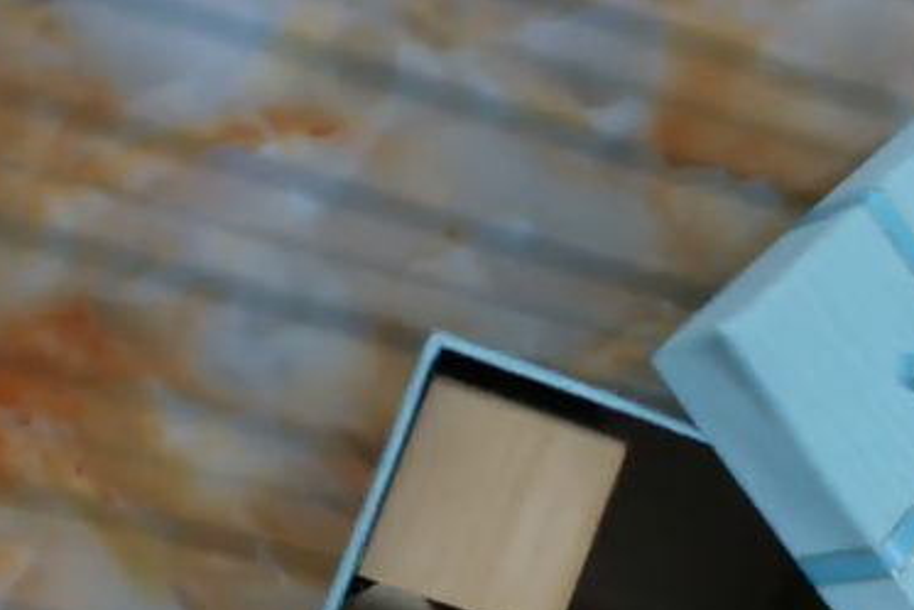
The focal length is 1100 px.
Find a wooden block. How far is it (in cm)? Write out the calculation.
Position in the image: (491, 515)
Edges: (394, 472), (590, 545)
Span in pixels = sqrt((590 - 394)^2 + (545 - 472)^2) = 209 px
Physical span ≈ 5.8 cm
Depth = focal length * physical span / span in pixels = 1100 * 5.8 / 209 = 30.5 cm
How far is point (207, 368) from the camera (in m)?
0.355
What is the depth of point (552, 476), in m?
0.310
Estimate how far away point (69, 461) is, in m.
0.352
